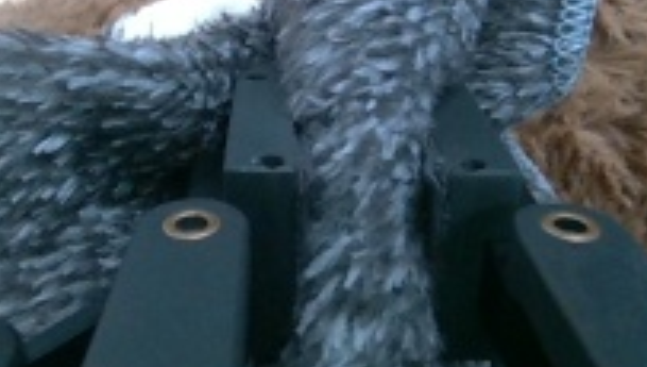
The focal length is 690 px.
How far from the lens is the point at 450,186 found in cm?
8.4

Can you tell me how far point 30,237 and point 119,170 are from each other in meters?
0.015

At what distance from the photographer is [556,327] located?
0.067 m

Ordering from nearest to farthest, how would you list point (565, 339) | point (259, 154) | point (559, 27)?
point (565, 339) < point (259, 154) < point (559, 27)

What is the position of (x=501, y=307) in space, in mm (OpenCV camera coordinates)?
(21, 14, 82)

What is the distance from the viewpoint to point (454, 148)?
3.51 inches

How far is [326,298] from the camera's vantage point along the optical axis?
86mm

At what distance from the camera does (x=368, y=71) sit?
94mm

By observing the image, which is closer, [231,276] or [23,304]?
[231,276]

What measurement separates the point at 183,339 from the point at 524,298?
0.036 metres

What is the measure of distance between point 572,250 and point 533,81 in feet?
0.168

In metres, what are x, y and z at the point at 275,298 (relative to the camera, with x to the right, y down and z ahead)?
(-0.006, 0.014, 0.086)

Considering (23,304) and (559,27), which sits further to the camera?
(559,27)

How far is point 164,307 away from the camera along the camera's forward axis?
0.065 meters

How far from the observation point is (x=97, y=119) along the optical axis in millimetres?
97

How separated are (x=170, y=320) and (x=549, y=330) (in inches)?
1.41

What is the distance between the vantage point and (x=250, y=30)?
11.3 cm

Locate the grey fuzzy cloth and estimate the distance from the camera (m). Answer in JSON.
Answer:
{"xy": [103, 119], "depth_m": 0.097}
